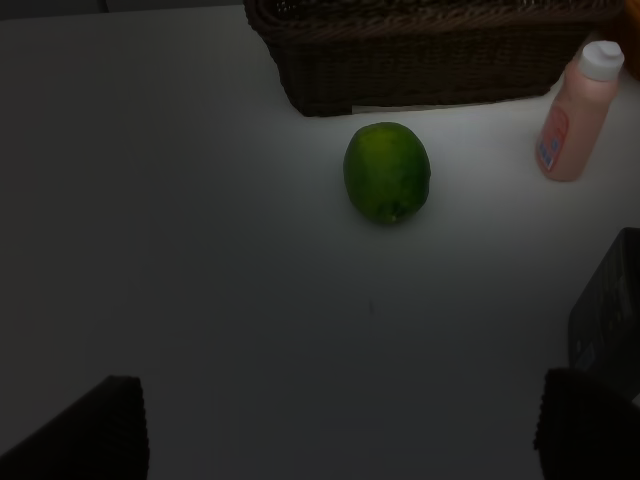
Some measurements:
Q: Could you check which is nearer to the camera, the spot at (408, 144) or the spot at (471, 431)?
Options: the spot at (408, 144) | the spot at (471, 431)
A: the spot at (471, 431)
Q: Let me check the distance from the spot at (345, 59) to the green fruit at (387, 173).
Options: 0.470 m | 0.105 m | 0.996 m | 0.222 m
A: 0.105 m
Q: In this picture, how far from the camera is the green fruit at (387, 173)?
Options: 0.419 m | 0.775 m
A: 0.419 m
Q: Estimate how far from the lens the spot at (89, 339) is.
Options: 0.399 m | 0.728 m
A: 0.399 m
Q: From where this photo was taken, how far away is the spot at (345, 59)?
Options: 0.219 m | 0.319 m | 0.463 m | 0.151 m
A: 0.463 m
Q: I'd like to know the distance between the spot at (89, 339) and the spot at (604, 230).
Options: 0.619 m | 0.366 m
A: 0.366 m
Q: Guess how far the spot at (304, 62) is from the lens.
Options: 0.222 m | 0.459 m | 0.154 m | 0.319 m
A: 0.459 m
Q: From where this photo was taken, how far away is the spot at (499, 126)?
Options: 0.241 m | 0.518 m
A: 0.518 m
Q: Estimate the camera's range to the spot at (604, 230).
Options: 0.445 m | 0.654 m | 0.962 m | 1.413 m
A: 0.445 m
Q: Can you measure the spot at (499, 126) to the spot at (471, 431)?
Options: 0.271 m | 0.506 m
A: 0.271 m
